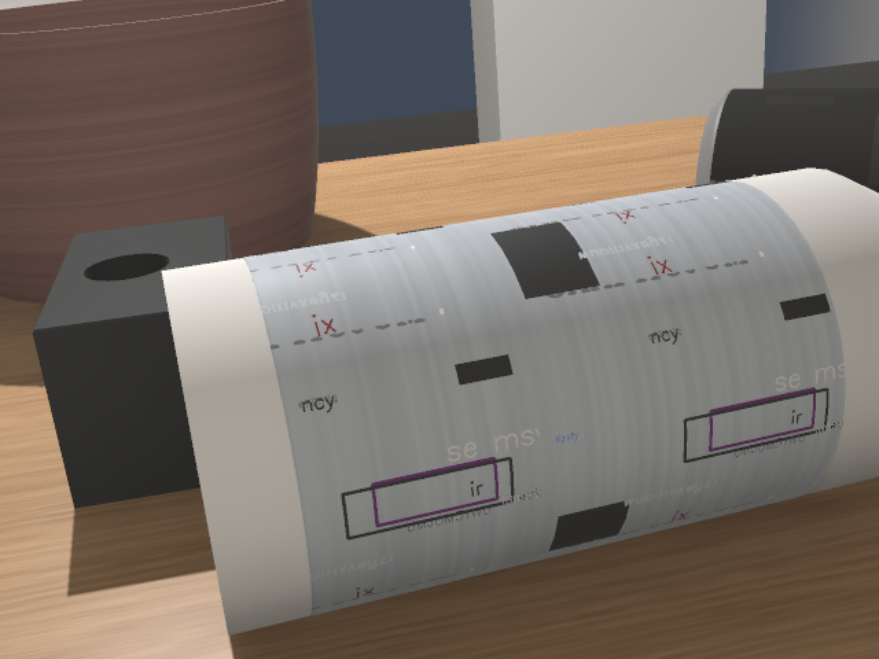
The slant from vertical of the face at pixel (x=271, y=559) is 10 deg.
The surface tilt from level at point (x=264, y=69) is 88 deg.
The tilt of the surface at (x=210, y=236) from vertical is 90 deg.
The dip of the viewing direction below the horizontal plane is 22 deg.
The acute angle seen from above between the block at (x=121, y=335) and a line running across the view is 79 deg.
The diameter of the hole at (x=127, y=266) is 2 cm.
